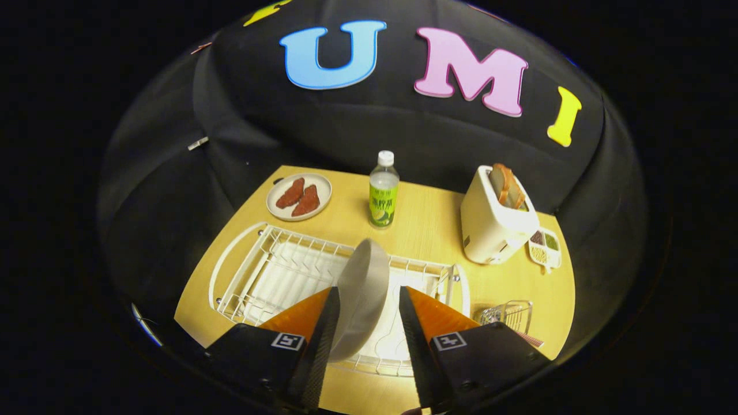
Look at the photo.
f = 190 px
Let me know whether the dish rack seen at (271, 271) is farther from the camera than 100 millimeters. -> Yes
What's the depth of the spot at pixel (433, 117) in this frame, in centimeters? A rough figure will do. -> 47 centimeters
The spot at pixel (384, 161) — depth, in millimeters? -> 331 millimeters
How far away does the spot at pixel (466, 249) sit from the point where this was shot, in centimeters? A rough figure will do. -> 39 centimeters
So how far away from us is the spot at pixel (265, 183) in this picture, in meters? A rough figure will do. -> 0.60 meters
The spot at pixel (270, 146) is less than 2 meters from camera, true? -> Yes
